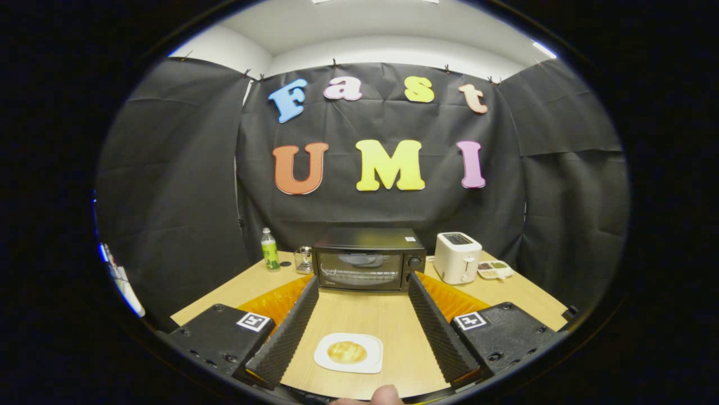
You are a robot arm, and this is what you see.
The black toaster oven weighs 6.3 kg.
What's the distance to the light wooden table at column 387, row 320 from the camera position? 0.403 m
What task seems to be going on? Possibly handling food near an oven
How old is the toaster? The photo can't show how old the toaster is.
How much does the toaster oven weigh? 6.3 kg
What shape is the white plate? It is roughly square with rounded corners.
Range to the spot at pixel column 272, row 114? 0.922 m
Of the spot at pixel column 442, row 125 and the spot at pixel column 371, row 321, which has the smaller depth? the spot at pixel column 371, row 321
